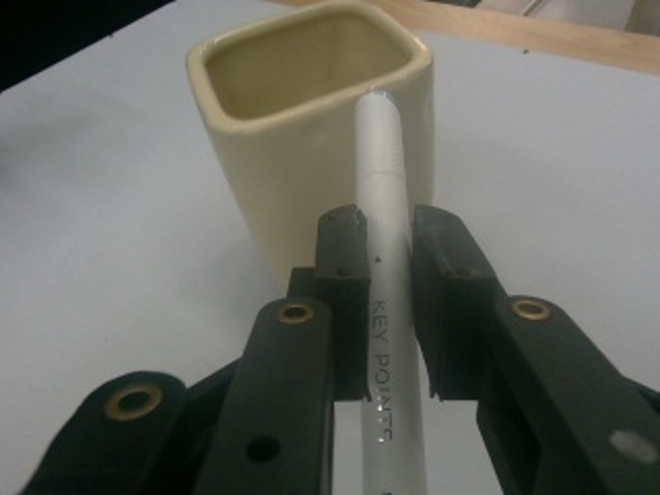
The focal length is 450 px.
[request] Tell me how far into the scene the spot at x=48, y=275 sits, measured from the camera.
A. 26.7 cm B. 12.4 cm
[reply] A
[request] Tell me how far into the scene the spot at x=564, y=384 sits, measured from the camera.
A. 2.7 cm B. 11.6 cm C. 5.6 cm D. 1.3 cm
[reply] C
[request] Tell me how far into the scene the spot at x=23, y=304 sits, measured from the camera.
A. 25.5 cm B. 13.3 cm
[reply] A
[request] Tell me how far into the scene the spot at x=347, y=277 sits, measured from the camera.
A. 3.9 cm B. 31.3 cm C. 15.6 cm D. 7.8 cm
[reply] D
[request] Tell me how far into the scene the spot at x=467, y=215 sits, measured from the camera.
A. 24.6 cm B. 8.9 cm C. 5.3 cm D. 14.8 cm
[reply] A
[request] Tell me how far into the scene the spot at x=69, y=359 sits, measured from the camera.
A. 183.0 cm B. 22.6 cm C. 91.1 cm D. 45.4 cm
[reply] B
